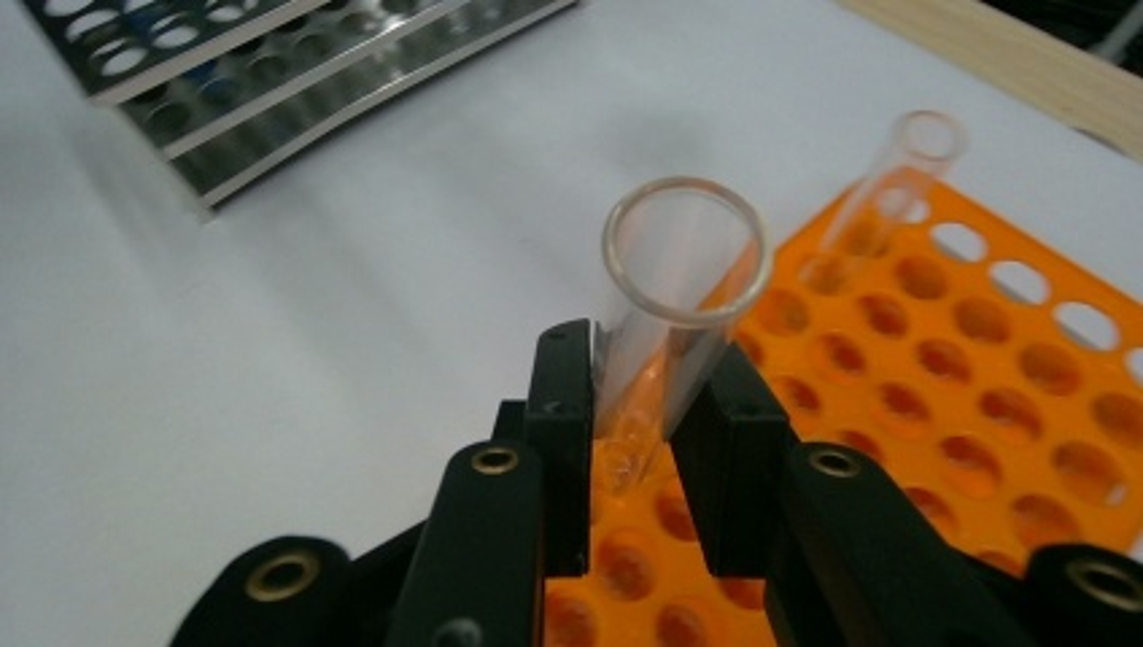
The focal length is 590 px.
Prompt: The tube near (925, 141) — depth? Roughly is fine. Answer in a sentence.
Response: The camera depth at the tube near (925, 141) is 141 mm.

Prompt: Planning a pinch grasp on the tube near (925, 141): how wide is it? Roughly is fine. Answer in a sentence.
Response: The width of the tube near (925, 141) is 17 mm.

Prompt: If I'm looking through this camera, how far away is the metal rack? Roughly is fine. Answer in a sentence.
Response: Relative to the camera, the metal rack sits at a depth of 259 mm.

